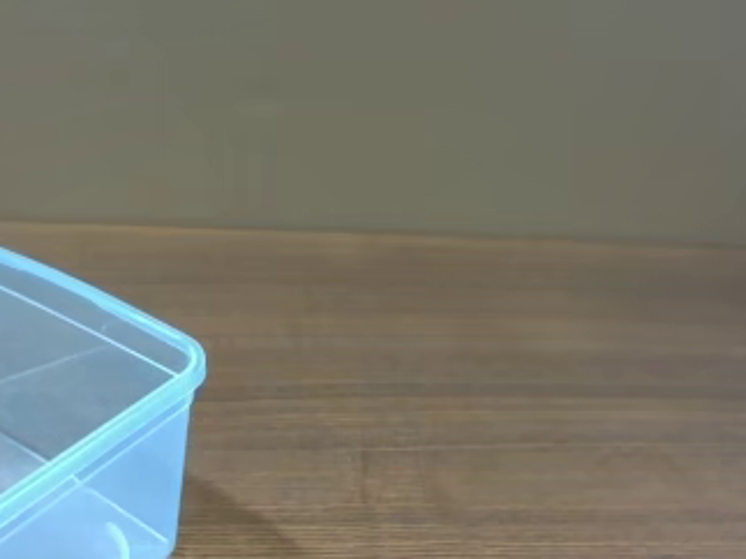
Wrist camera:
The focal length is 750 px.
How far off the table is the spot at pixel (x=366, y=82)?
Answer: 12 centimeters
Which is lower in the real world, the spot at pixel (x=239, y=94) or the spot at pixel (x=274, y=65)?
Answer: The spot at pixel (x=239, y=94)
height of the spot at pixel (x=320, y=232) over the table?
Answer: 0 centimeters
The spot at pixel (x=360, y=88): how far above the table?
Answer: 11 centimeters
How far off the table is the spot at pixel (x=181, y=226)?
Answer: 0 centimeters
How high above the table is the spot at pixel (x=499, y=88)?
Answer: 12 centimeters
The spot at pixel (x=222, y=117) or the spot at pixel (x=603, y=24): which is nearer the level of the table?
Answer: The spot at pixel (x=222, y=117)
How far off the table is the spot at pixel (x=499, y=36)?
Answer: 16 centimeters
